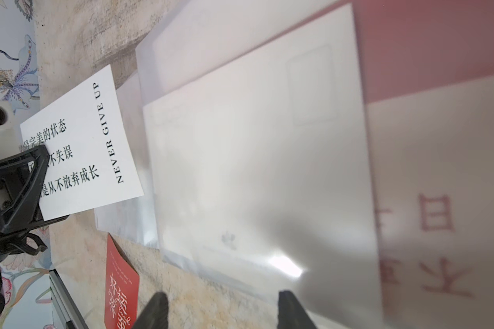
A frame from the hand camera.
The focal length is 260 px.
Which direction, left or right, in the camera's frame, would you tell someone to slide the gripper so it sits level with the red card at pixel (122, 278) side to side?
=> left
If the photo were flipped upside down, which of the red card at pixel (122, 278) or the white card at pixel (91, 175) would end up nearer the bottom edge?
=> the white card
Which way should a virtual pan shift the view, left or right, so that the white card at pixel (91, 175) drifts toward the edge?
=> right
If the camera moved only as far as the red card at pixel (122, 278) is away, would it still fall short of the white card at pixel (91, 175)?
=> no
